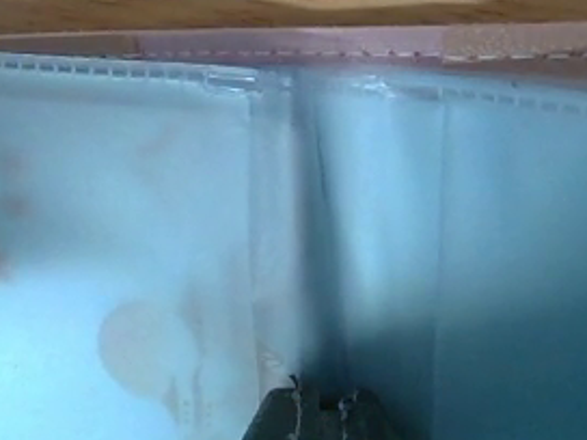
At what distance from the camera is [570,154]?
6.6 cm

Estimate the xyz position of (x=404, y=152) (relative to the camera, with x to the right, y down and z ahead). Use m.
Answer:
(0.010, -0.006, 0.075)

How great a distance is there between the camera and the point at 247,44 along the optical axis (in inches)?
3.65

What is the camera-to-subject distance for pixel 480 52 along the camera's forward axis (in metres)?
0.08

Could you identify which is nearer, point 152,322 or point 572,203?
point 572,203

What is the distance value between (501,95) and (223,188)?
0.100 feet

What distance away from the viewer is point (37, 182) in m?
0.10

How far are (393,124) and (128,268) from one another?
0.04m

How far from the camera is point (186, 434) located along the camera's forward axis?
99mm

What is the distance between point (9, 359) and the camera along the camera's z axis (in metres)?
0.11

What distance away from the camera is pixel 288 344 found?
0.286 feet

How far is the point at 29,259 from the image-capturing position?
103 millimetres

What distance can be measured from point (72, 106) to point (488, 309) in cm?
5.0

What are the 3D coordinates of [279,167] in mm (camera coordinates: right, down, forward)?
(-1, -5, 81)

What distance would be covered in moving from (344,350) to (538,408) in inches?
0.79

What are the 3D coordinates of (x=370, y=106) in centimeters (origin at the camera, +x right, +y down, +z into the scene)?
(0.7, -1.0, 7.6)

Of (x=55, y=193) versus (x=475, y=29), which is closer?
(x=475, y=29)

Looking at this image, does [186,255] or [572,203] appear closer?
[572,203]

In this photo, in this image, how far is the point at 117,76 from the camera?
8.9 centimetres

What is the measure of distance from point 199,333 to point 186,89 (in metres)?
0.03

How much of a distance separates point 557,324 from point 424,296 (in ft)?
0.04
